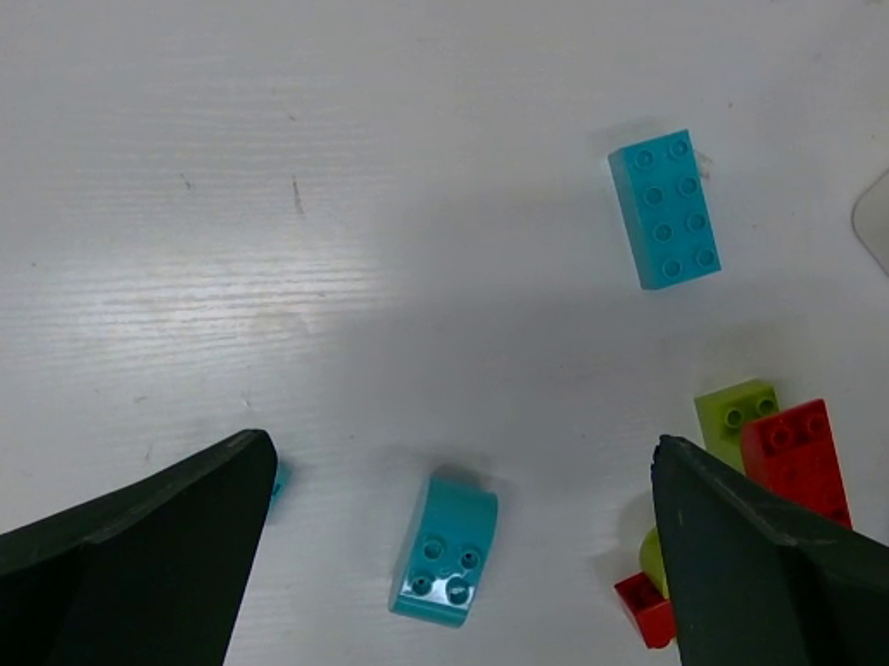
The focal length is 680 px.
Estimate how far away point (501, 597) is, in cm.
32.8
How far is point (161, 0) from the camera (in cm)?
27.7
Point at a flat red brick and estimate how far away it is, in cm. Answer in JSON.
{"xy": [796, 459], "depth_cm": 27.4}
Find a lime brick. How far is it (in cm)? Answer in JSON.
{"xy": [736, 411], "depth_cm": 30.6}
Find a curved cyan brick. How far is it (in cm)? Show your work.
Pixel: (449, 549)
Edge pixels: (423, 620), (466, 482)
Span in pixels = sqrt((466 - 423)**2 + (620 - 482)**2) = 145 px
Real span ~ 6.1 cm
Depth = focal length * real span / span in pixels = 680 * 6.1 / 145 = 28.6 cm
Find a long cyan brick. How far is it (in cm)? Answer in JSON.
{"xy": [668, 211], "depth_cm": 29.2}
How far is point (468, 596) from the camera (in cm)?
28.1
